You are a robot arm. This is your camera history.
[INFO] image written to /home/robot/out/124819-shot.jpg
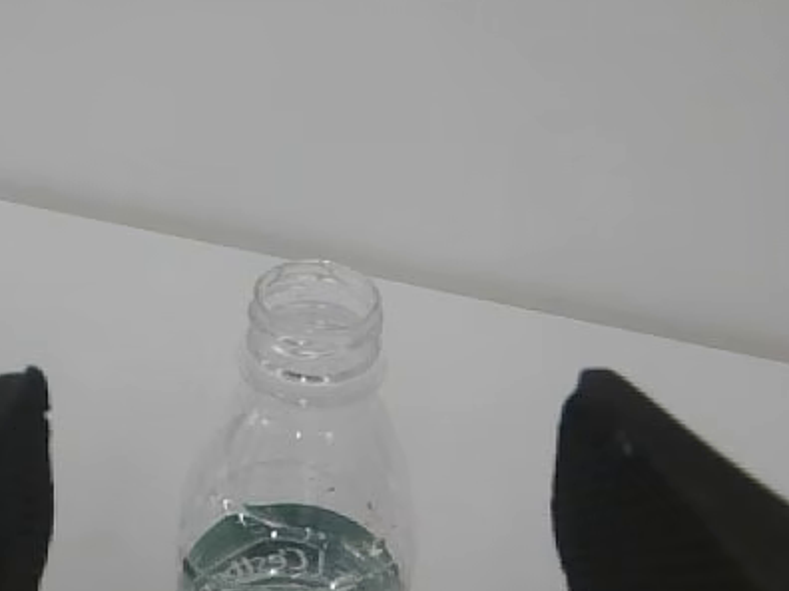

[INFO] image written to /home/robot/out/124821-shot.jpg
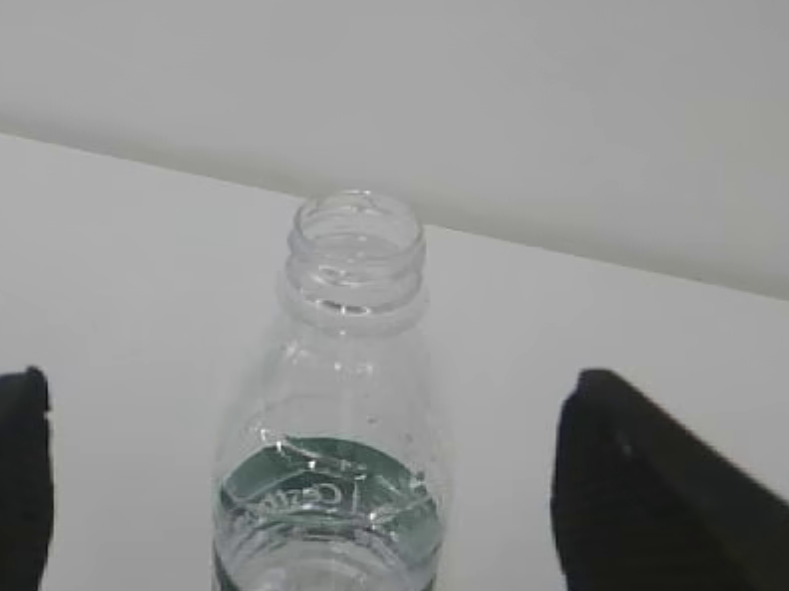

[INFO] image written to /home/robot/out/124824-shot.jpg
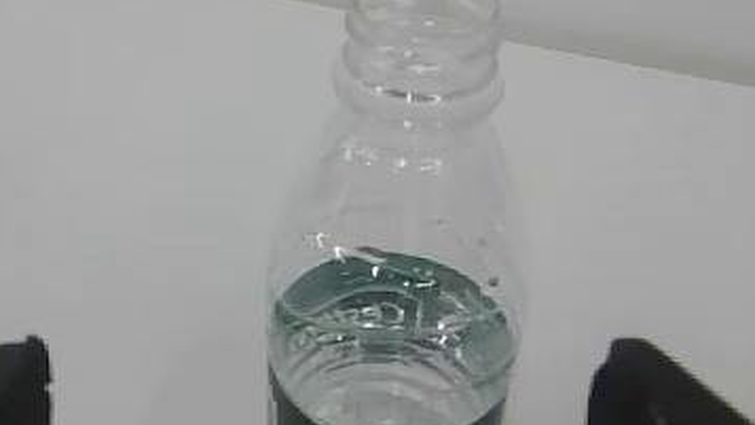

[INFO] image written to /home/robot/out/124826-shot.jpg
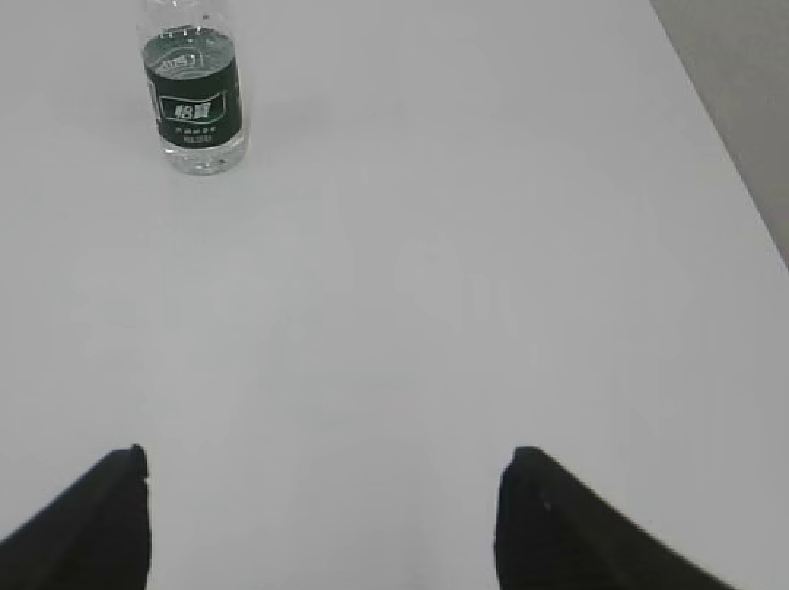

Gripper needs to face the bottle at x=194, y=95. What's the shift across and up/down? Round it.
7 cm left, then 2 cm up.

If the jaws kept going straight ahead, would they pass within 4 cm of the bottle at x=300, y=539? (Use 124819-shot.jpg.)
No.

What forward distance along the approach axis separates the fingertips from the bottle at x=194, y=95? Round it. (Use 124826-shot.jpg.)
39 cm.

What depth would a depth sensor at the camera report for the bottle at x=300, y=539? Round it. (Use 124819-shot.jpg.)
23 cm.

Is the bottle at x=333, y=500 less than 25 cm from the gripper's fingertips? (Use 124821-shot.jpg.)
Yes.

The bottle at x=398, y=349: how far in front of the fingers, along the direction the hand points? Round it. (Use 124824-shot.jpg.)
9 cm.

